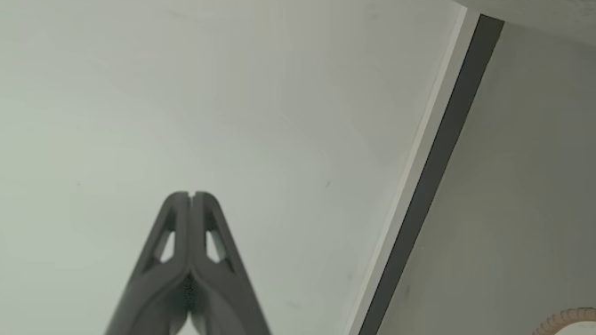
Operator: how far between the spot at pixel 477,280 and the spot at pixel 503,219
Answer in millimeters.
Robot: roughly 106 mm
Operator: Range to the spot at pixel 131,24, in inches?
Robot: roughly 22.2 in
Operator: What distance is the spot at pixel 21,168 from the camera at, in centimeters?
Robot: roughly 60.5 cm
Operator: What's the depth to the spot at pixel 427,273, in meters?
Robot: roughly 0.852 m
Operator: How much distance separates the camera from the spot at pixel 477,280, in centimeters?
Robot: roughly 73.8 cm
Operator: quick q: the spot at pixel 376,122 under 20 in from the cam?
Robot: no
